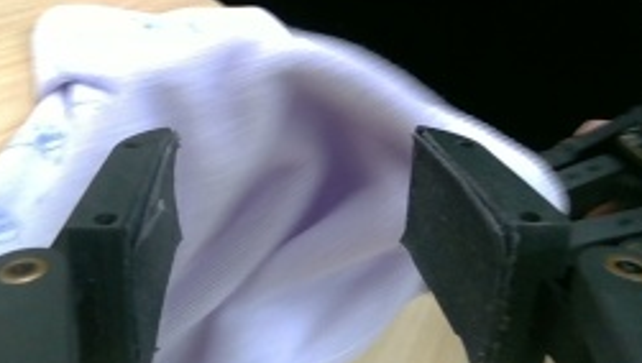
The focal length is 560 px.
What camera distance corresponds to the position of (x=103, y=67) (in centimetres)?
31.9

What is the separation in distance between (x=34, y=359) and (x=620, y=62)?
1.064 m

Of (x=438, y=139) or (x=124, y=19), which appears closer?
(x=438, y=139)

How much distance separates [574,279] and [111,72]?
0.297 meters

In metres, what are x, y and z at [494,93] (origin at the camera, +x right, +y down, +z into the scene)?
(0.315, -0.165, 1.069)

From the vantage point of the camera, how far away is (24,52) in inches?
13.53

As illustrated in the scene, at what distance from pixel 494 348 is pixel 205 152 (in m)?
0.081

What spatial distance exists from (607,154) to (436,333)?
0.469 feet

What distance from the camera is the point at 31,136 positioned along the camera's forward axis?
276mm

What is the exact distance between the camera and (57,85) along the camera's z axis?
0.999 feet

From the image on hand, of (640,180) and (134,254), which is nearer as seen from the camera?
(134,254)

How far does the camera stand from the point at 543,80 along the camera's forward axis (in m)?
1.026

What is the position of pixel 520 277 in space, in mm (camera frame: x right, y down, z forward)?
(25, 12, 76)

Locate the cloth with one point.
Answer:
(274, 123)

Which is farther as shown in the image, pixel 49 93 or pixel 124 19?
pixel 124 19

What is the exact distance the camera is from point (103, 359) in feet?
0.243

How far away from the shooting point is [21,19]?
367mm

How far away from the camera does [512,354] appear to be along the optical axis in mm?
81
